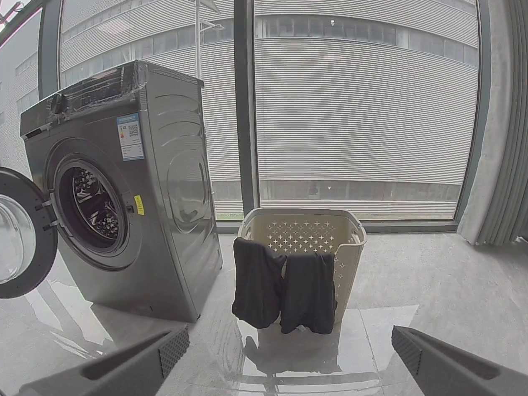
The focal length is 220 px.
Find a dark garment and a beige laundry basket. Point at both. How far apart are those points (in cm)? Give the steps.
Dark garment: pixel (257, 296), depth ~ 58.2 cm
Beige laundry basket: pixel (288, 231), depth ~ 83.6 cm
Difference in the image plane ~ 18.9 cm
Depth difference = 83.6 - 58.2 = 25.4 cm
Total distance = sqrt(difference in the image plane**2 + depth difference**2) = sqrt(18.9**2 + 25.4**2) = 31.7 cm
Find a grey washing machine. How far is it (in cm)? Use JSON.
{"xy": [115, 146], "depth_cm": 44.4}
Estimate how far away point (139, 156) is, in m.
0.455
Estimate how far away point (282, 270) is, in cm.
59.6
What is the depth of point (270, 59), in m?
0.997
